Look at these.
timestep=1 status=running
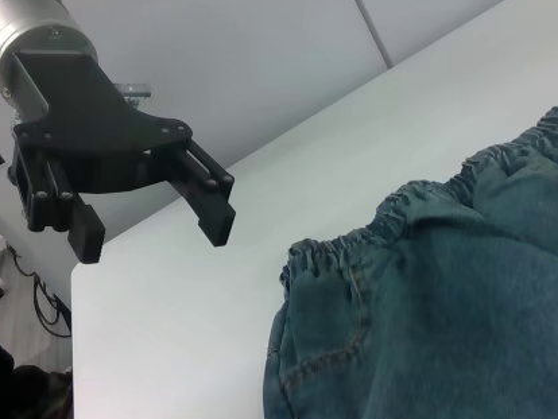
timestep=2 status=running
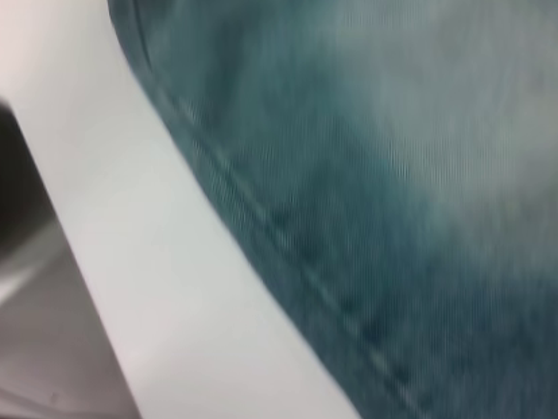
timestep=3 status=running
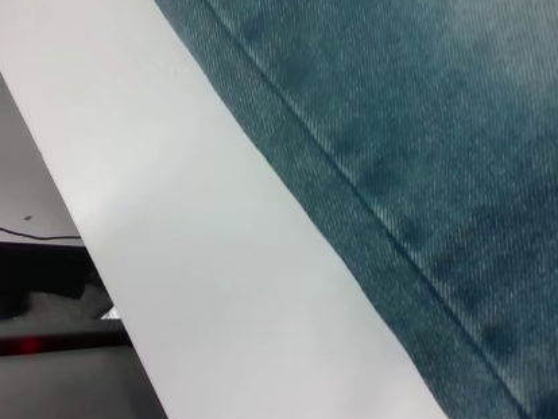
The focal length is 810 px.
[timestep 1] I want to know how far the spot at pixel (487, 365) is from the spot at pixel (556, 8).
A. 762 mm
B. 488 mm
B. 488 mm
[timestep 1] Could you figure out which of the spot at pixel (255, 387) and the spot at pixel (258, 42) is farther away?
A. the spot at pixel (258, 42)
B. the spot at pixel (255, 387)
A. the spot at pixel (258, 42)
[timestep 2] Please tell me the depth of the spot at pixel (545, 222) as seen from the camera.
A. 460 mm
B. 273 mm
B. 273 mm
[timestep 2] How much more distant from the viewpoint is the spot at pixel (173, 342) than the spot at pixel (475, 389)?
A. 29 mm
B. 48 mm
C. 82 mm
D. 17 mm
C. 82 mm
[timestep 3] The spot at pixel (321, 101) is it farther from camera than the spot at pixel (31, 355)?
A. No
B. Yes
A. No
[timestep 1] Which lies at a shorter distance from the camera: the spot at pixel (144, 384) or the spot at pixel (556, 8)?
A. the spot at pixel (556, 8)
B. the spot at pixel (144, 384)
B. the spot at pixel (144, 384)
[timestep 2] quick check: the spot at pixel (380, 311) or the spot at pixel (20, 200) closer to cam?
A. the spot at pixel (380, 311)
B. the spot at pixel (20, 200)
A. the spot at pixel (380, 311)
